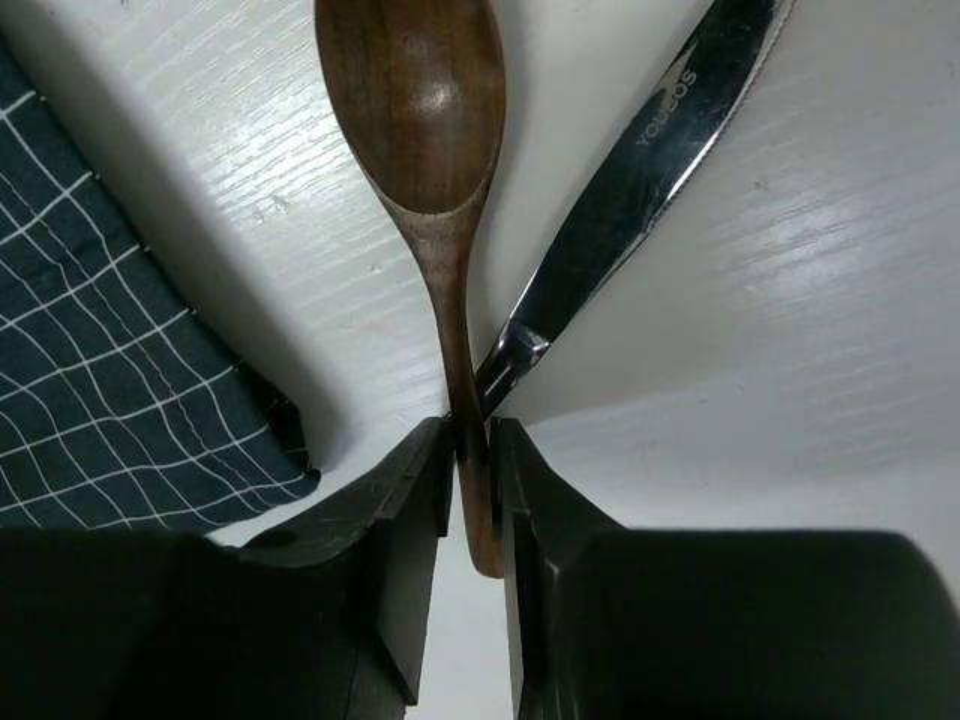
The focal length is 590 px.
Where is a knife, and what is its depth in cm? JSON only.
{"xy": [687, 111], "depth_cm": 10.6}
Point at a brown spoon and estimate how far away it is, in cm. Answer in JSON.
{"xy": [411, 66], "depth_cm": 10.1}
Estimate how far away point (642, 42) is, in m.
0.103
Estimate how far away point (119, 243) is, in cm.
12.7
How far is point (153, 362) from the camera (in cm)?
14.3
